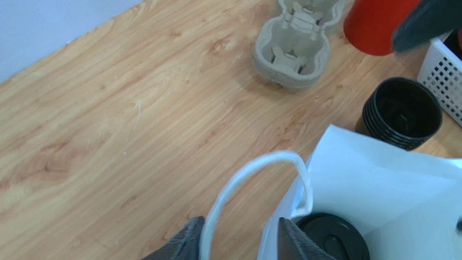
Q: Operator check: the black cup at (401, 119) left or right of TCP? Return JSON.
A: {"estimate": "right"}
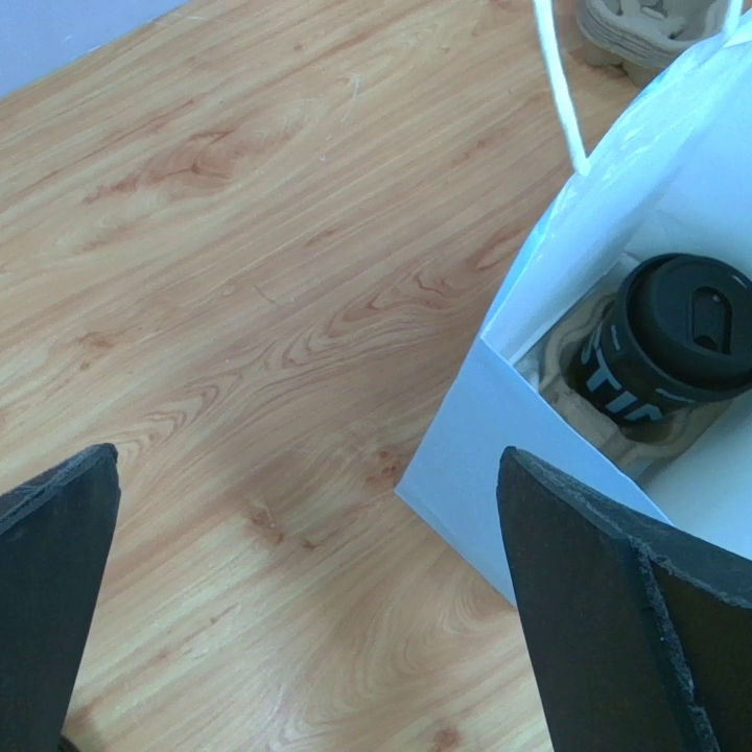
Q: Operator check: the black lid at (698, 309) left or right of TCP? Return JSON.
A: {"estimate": "right"}
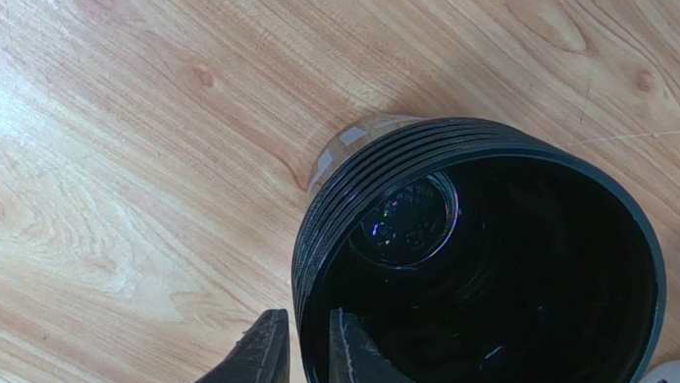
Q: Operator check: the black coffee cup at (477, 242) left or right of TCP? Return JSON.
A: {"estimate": "right"}
